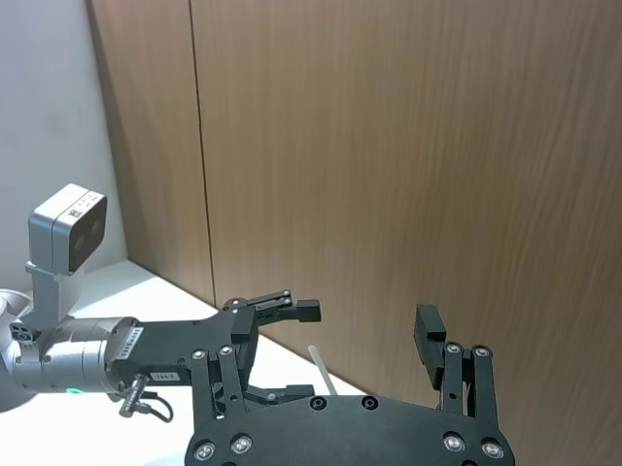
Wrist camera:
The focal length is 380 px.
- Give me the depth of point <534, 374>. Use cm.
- 40.7 cm
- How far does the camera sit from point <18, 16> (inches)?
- 27.2 in
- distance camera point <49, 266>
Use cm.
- 22.4 cm
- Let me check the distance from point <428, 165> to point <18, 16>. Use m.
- 0.785 m
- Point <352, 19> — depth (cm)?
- 42.4 cm
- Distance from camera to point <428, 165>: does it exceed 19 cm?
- yes
